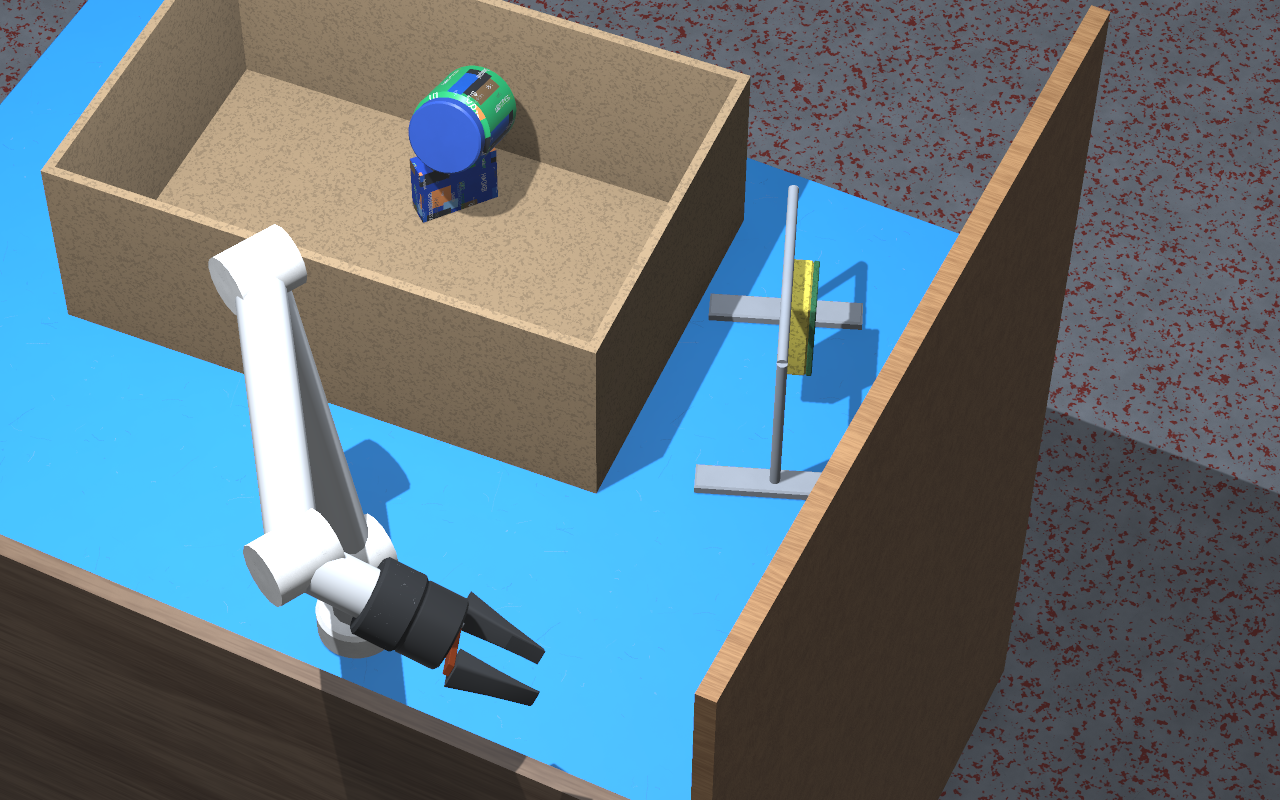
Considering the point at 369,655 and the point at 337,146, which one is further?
the point at 337,146

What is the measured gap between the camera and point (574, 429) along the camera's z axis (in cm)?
331.5

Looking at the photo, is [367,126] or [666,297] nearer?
[666,297]

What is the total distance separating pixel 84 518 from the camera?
11.013ft

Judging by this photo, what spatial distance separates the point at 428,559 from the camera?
332.8cm

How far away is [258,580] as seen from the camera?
288.1 centimetres

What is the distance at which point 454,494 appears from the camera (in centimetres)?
337.9

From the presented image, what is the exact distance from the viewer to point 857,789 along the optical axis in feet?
11.556

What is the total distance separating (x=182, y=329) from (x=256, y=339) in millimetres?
525

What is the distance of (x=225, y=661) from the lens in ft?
10.209

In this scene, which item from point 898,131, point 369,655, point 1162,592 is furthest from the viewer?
point 898,131

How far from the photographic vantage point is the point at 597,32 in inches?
137.01

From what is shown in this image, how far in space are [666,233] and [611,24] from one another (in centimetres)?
159.8

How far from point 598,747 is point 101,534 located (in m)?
0.553

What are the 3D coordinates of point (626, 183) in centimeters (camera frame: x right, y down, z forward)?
(-1.5, -23.3, 363.0)

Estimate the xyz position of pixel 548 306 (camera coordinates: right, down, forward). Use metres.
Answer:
(-0.096, -0.098, 3.531)

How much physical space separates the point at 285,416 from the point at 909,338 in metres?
0.562
